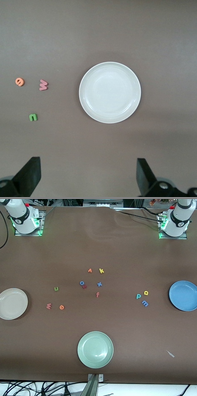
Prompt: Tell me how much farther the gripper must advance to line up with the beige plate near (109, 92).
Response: 38.7 cm

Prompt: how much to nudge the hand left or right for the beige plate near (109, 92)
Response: Right 4.4 cm

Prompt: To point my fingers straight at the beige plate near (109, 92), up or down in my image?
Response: Up

